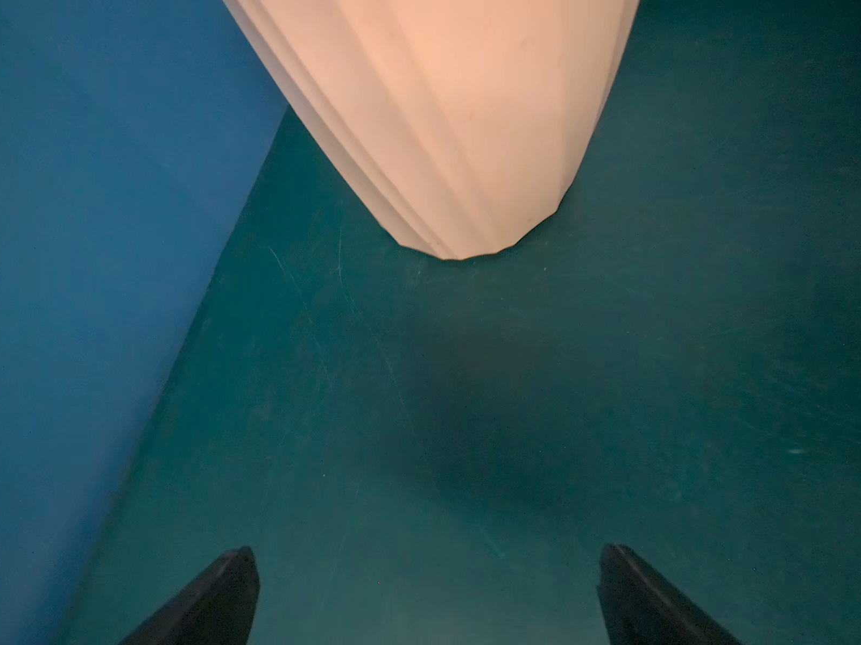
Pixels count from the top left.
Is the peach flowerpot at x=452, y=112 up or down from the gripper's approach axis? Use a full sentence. In gripper coordinates, pointing straight at the peach flowerpot at x=452, y=112 requires the gripper to move up.
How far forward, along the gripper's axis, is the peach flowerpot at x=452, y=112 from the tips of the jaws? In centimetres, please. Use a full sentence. To be level with the peach flowerpot at x=452, y=112, the gripper must still advance 7.5 cm.
